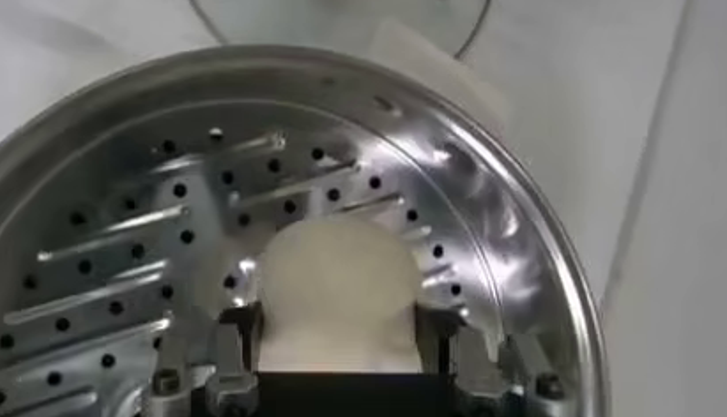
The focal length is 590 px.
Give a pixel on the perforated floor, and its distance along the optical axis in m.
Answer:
[112,295], 0.275 m

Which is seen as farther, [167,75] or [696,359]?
[696,359]

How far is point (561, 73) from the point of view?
1.838 ft

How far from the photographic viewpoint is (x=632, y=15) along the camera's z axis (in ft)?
1.950

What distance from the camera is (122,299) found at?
10.89 inches

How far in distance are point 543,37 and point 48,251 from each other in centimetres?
46.5

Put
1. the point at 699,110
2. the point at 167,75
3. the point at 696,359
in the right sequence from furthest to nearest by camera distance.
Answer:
the point at 699,110 → the point at 696,359 → the point at 167,75

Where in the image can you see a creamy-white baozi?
(338,287)

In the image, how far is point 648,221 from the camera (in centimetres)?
56.3

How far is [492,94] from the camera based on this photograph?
307 millimetres

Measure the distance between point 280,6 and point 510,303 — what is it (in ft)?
0.974

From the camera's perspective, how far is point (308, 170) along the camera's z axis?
31.4 centimetres

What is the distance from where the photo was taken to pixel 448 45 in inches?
20.28

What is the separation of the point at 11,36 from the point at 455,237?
0.340 metres

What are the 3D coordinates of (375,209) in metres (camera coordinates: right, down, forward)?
(0.006, 0.000, 0.324)

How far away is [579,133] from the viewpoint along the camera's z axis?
1.847 ft

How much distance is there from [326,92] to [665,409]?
1.243 ft

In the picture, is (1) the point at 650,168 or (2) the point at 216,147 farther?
(1) the point at 650,168

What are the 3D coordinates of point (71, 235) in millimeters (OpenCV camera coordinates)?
(-139, 13, 268)
